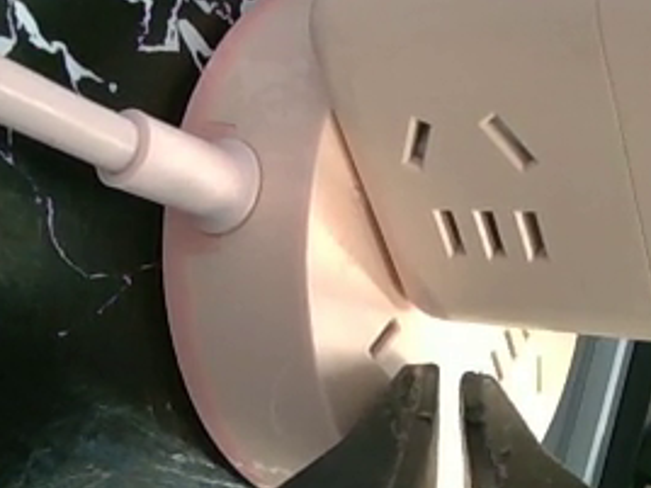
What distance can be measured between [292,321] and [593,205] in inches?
1.79

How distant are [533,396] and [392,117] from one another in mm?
80

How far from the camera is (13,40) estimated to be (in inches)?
5.06

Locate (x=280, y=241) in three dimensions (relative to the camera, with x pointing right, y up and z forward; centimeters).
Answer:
(-0.6, 0.0, 13.3)

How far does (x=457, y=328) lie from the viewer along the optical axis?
15.7cm

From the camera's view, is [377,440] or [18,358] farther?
[18,358]

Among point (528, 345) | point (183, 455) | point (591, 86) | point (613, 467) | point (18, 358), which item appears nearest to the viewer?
point (591, 86)

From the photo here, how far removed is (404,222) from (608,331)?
0.032 metres

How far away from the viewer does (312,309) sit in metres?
0.133

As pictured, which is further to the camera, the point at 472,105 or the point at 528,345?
the point at 528,345

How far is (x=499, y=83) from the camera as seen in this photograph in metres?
0.112

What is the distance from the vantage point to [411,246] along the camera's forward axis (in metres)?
0.135

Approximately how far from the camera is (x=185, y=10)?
152 millimetres

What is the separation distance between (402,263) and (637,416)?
0.201m

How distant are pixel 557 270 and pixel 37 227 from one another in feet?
0.228

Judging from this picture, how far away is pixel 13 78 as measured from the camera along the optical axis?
0.369 feet

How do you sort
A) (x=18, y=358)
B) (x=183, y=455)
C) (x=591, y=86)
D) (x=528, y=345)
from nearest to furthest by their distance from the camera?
(x=591, y=86) → (x=18, y=358) → (x=183, y=455) → (x=528, y=345)

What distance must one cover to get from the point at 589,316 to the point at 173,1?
7.9 centimetres

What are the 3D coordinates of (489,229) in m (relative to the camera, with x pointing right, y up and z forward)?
(0.022, 0.002, 0.126)

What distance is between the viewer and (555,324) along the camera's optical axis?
0.129 m

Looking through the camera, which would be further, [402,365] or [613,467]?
[613,467]

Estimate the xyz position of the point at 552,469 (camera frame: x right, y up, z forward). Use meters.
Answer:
(0.024, -0.024, 0.098)

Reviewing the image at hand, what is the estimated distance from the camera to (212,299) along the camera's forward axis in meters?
0.141
